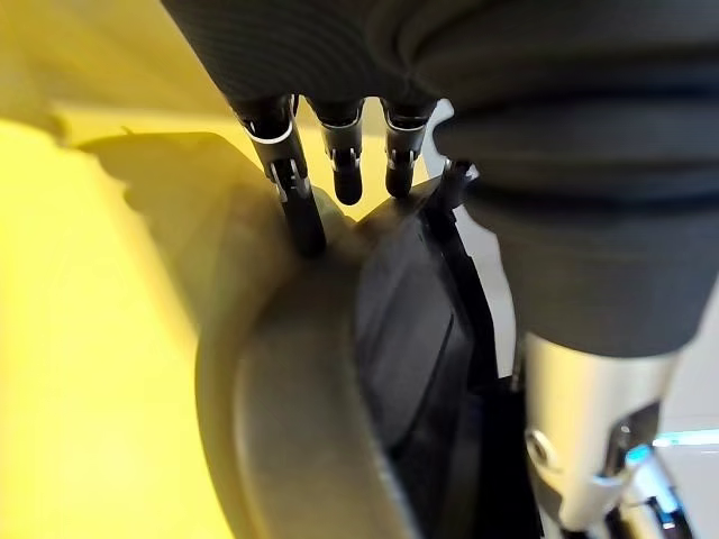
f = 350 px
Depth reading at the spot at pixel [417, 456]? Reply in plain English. In camera coordinates, the spot at pixel [417, 456] has a depth of 8.7 centimetres.
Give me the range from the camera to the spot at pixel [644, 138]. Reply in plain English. The range from the camera to the spot at pixel [644, 138] is 4.1 centimetres.
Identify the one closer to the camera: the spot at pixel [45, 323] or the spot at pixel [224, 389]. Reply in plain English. Of the spot at pixel [224, 389] and the spot at pixel [45, 323], the one nearer the lens is the spot at pixel [45, 323].
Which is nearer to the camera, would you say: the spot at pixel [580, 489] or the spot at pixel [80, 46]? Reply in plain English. Between the spot at pixel [580, 489] and the spot at pixel [80, 46], the one more in the foreground is the spot at pixel [580, 489].
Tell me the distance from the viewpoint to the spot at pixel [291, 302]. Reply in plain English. The depth of the spot at pixel [291, 302] is 11.6 centimetres.
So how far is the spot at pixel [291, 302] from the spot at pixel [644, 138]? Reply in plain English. As the crow flies, the spot at pixel [291, 302] to the spot at pixel [644, 138] is 9.7 centimetres.
